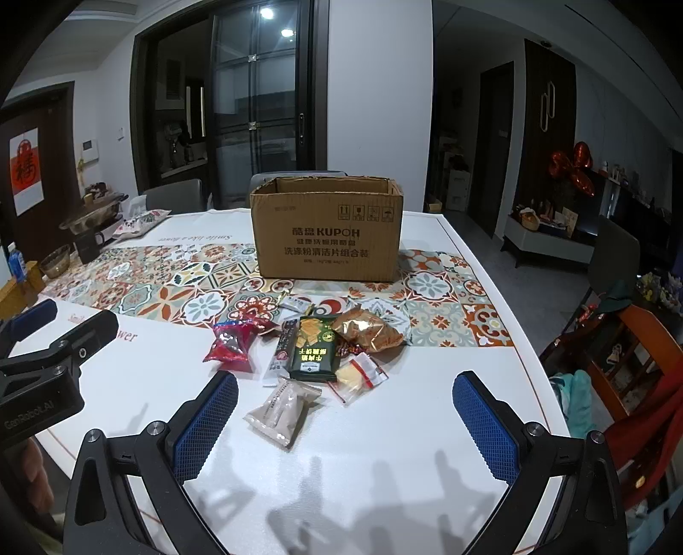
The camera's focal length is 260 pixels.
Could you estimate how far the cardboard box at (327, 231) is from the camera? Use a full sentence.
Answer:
In this image, the depth of the cardboard box at (327, 231) is roughly 39.0 cm.
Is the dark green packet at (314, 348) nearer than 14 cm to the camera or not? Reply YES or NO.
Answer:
NO
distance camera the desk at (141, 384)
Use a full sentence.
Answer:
The desk at (141, 384) lies at roughly 24.7 cm from the camera.
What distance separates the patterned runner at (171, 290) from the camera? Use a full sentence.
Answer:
In camera coordinates, the patterned runner at (171, 290) has a depth of 41.9 cm.
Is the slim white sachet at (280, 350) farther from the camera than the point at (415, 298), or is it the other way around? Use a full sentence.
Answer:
Given the slim white sachet at (280, 350) and the point at (415, 298), the farther one from the lens is the point at (415, 298).
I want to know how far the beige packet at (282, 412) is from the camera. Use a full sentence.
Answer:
The camera sees the beige packet at (282, 412) at a depth of 22.3 cm.
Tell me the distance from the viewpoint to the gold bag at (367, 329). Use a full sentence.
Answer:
The distance from the camera to the gold bag at (367, 329) is 29.6 cm.
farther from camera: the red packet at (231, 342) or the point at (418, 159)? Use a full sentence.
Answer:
Out of the red packet at (231, 342) and the point at (418, 159), the one further from the camera is the point at (418, 159).
